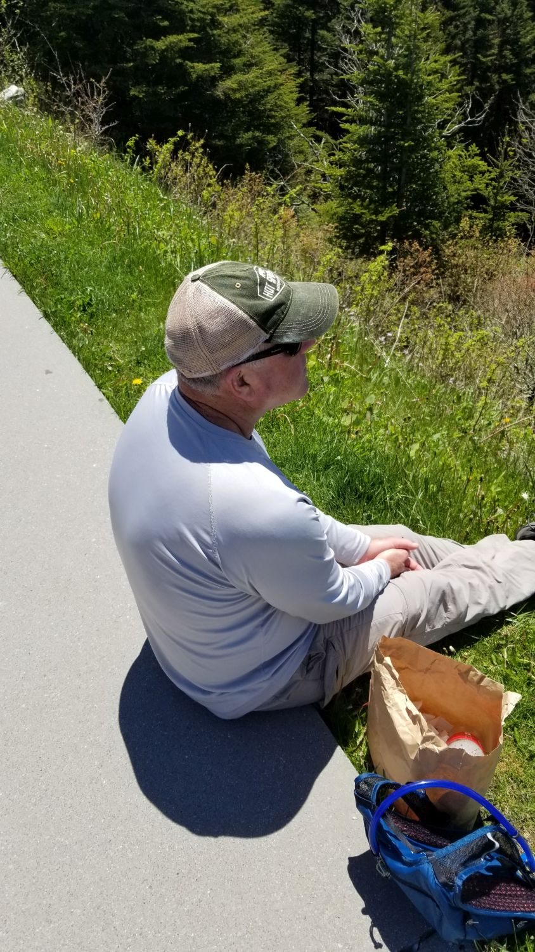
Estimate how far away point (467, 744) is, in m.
2.025
